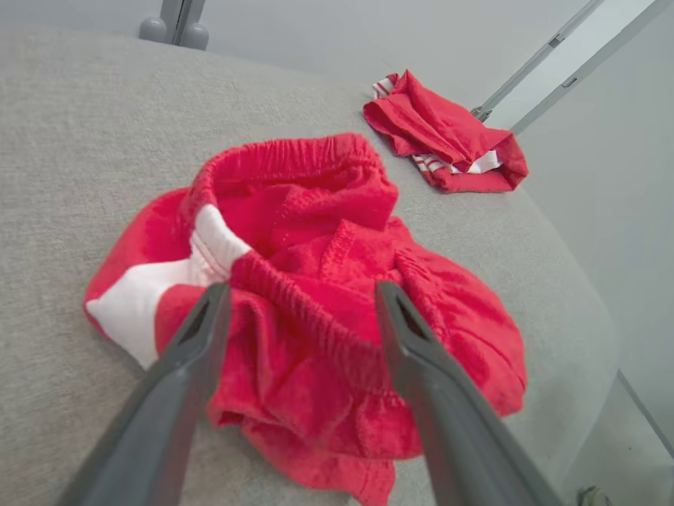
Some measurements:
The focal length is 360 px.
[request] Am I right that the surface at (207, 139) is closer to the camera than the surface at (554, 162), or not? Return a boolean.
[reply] True
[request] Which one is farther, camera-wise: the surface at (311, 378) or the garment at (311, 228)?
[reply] garment at (311, 228)
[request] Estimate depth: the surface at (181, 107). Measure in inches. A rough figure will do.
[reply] 10
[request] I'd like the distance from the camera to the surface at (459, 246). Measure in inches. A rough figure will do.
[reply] 14
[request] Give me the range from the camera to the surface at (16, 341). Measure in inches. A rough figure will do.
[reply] 5
